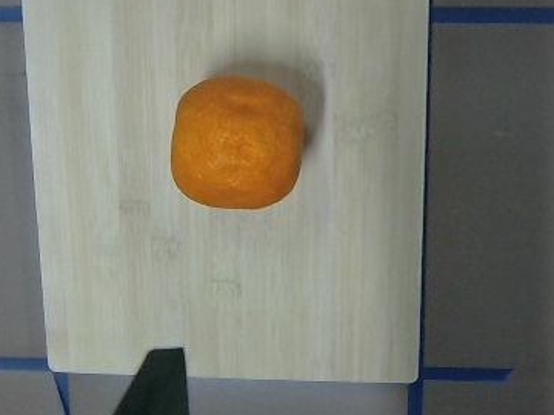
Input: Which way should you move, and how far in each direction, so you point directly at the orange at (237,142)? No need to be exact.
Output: 0.06m left, 0.02m up
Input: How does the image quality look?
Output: Slightly soft and grainy
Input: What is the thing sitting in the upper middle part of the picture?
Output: An orange citrus fruit
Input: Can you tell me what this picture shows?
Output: A single orange citrus fruit rests on a pale wooden board, which lies on a grey surface marked with blue tape.
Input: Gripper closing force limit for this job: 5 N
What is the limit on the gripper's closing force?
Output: The gripper's closing force is limited to 5 N.
